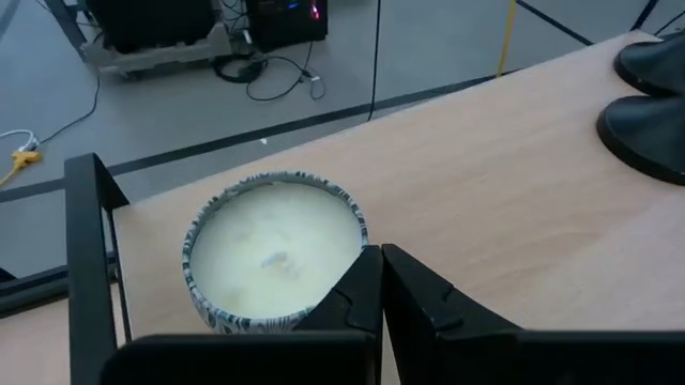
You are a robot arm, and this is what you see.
How far off is the spot at pixel (171, 251) from whoever took this picture? No need to be exact.
=> Around 14 cm.
Would you say the spot at pixel (656, 237) or the patterned cup located at (276, 257) is farther from the camera?
=> The spot at pixel (656, 237), it's more distant.
Give me the depth of the spot at pixel (286, 132). No need to be exact.
=> Roughly 168 cm.
Depth of the spot at pixel (23, 222) minus depth of the spot at pixel (317, 217)? No need to be exact.
=> Approximately 122 cm.
Checking: how far is the spot at pixel (620, 324) from my camera right now? No need to be exact.
=> Close to 13 cm.
Quick one: depth of the spot at pixel (567, 312)? No need to be exact.
=> 13 cm or so.
